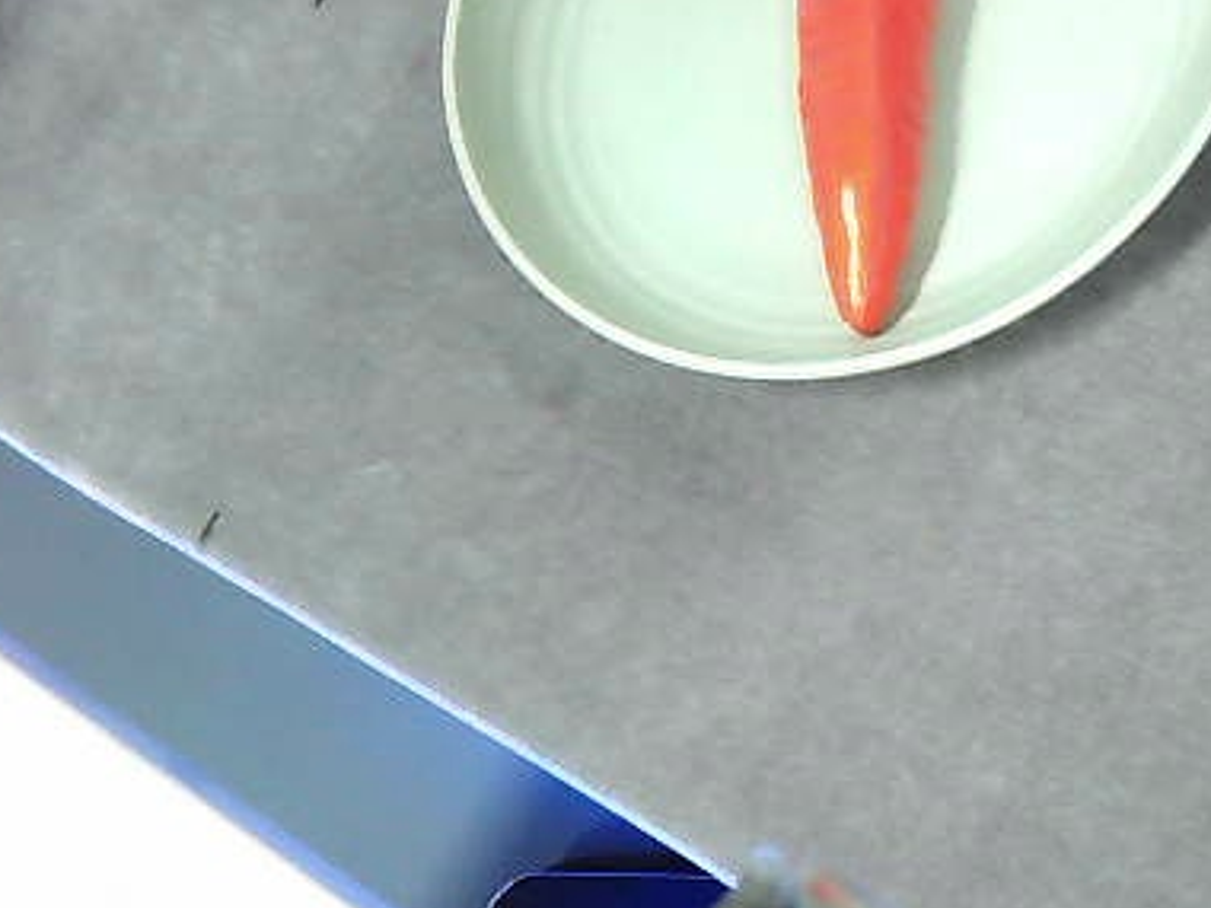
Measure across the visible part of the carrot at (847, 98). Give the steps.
True span ≈ 3.1 cm
Endpoints: (798, 98), (928, 98)
Span in pixels = 928 - 798 = 130 px
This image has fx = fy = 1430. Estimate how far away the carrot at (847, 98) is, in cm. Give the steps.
Distance from the camera = focal length × true span / span in pixels = 1430 × 3.1 / 130 = 34.1 cm
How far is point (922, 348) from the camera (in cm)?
32.0
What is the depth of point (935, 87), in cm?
35.7
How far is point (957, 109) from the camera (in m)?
0.353
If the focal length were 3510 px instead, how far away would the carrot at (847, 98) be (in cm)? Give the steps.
Distance from the camera = focal length × true span / span in pixels = 3510 × 3.1 / 130 = 83.7 cm
